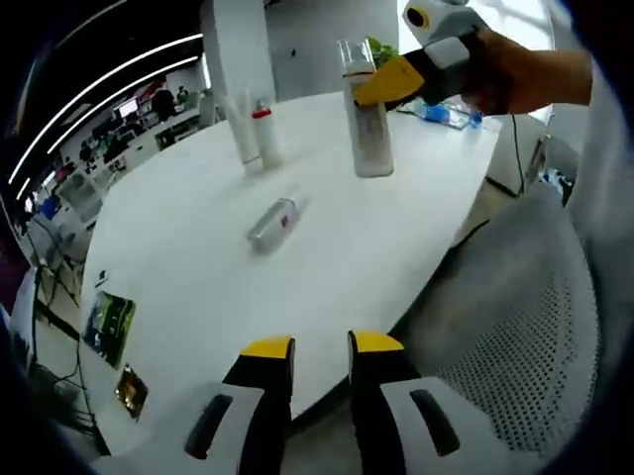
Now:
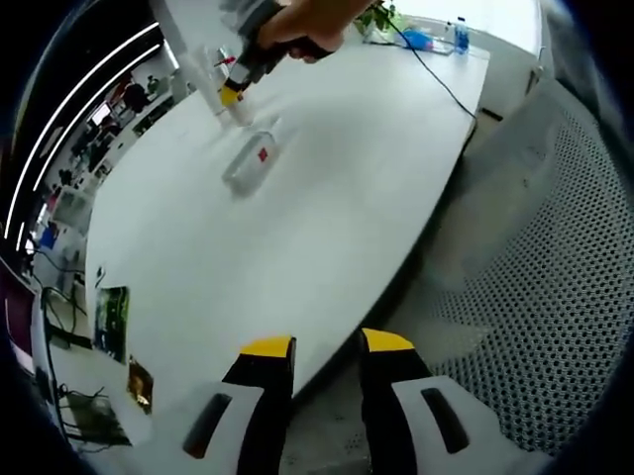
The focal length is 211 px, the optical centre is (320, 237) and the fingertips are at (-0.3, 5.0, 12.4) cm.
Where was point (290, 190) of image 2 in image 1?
[305, 259]
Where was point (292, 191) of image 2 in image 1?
[306, 260]
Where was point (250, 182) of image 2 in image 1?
[270, 244]
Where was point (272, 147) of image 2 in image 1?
[293, 215]
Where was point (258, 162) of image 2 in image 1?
[280, 227]
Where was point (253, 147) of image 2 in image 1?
[276, 213]
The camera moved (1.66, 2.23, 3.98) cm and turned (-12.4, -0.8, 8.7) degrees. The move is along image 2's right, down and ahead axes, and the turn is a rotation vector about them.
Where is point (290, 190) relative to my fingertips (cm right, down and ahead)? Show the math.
Same point in image 1: (305, 259)
Lens distortion: too large to triangulate
Estimated depth ≈ 21.5 cm
Right of the camera = (x − centre x) × depth ÷ focal length = (290 − 320) × 21.5 ÷ 211 = -3.1 cm
Down from the camera = (y − centre y) × depth ÷ focal length = (190 − 237) × 21.5 ÷ 211 = -4.8 cm
Offset = (right, down, depth) − fingertips = (-3.1, -4.8, 21.5) − (-0.3, 5.0, 12.4) = (-2.8, -9.8, 9.1) cm
If I closed now, would that point be between the fingertips? no
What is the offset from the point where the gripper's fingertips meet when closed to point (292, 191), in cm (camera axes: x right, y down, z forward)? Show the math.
Same point in image 1: (306, 260)
Lens distortion: small
With the camera's turn undone = (306, 260) rotated by (12.4, 0.8, -8.7) degrees = (309, 216)
Shift in y = 216 − 191 = 25 px
Pixels from centre = 216 − 237 = -21 px
Depth = (focal length × move down − pixels from centre × move ahead) ÷ shift = (211 × 2.23 − (-21) × 3.98) ÷ 25 = (470.53 − (-83.58)) ÷ 25 = 554.11 ÷ 25 = 22.2 cm
Right of the camera ≈ -3.0 cm
Down from the camera ≈ -5.0 cm
Offset = (right, down, depth) − fingertips = (-3.0, -5.0, 22.2) − (-0.3, 5.0, 12.4) = (-2.7, -10.0, 9.8) cm
If I closed now, would that point be between the fingertips? no
